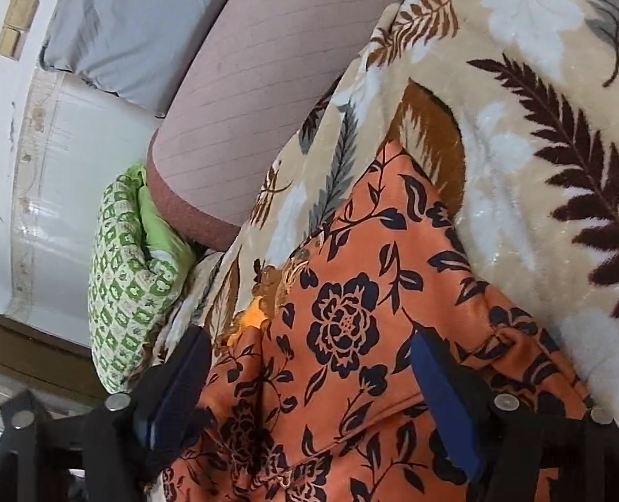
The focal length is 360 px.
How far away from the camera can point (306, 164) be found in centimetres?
43.8

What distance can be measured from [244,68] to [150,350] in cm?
55.0

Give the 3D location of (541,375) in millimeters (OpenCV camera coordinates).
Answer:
(100, 55, 123)

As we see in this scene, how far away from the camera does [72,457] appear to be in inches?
2.51

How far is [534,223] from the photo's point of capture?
15.6 cm

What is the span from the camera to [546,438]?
0.064 m

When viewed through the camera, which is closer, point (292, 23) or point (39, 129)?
point (292, 23)

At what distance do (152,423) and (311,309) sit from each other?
0.219 m

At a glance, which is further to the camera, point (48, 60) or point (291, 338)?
point (48, 60)

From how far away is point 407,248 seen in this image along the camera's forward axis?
22.6cm

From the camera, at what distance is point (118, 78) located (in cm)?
56.7

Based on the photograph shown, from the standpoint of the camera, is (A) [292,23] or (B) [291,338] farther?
(A) [292,23]

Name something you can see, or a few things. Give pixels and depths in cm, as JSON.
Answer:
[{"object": "blanket", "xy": [588, 89], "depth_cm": 14.1}]

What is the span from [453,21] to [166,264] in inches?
22.60

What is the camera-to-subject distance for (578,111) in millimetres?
149

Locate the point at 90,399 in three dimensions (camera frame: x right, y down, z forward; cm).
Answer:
(-79.7, 55.5, 103.6)

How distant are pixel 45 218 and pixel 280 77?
88.9 centimetres

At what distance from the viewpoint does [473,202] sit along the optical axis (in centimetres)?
21.2
